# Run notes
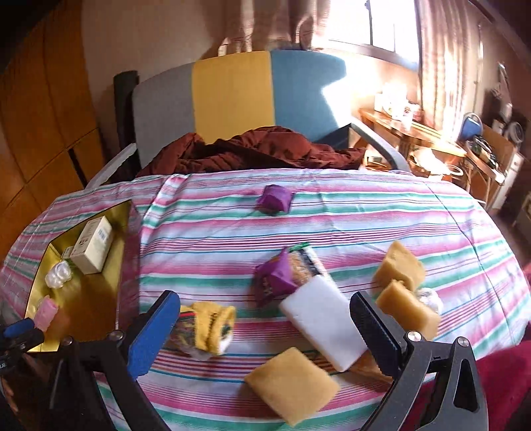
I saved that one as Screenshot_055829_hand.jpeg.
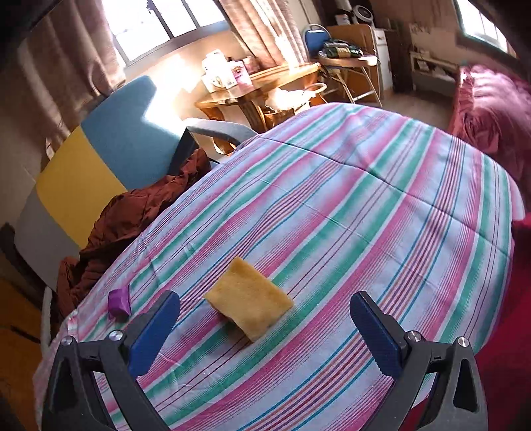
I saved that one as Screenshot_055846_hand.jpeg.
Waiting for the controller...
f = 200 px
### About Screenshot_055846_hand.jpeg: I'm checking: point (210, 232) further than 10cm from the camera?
yes

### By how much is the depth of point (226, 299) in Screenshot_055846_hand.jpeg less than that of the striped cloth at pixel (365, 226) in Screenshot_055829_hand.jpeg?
13.5cm

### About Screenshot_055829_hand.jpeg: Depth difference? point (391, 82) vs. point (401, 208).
around 50.6cm

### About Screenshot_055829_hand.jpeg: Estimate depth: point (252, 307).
around 23.0cm

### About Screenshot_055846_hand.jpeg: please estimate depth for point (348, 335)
around 15.5cm

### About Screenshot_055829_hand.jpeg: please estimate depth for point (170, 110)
around 79.5cm

